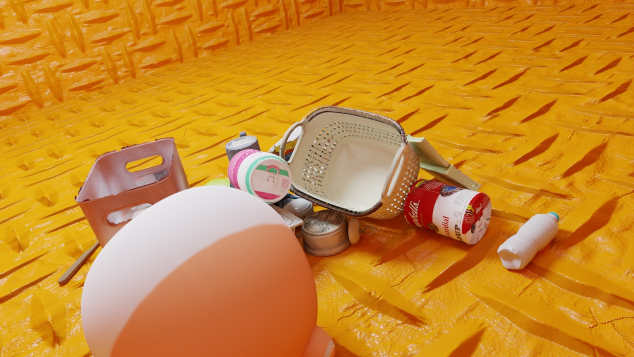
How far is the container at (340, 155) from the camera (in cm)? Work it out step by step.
Opposite edges: (280, 156), (417, 156)
Actual size ~ 25.3 cm
Size in pixels = 417 - 280 = 137 px
Focal length ~ 450 px
Depth = focal length * actual size / size in pixels = 450 * 25.3 / 137 = 83.1 cm
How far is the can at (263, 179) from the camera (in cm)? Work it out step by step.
Opposite edges: (230, 159), (290, 188)
Actual size ~ 12.1 cm
Size in pixels = sqrt((290 - 230)**2 + (188 - 159)**2) = 67 px
Depth = focal length * actual size / size in pixels = 450 * 12.1 / 67 = 81.3 cm
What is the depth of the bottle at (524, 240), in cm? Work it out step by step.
Opposite edges: (556, 213), (503, 266)
Actual size ~ 11.6 cm
Size in pixels = sqrt((556 - 503)**2 + (266 - 213)**2) = 75 px
Depth = focal length * actual size / size in pixels = 450 * 11.6 / 75 = 69.6 cm
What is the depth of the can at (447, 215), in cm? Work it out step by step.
Opposite edges: (407, 194), (489, 222)
Actual size ~ 14.7 cm
Size in pixels = sqrt((489 - 407)**2 + (222 - 194)**2) = 87 px
Depth = focal length * actual size / size in pixels = 450 * 14.7 / 87 = 76.0 cm
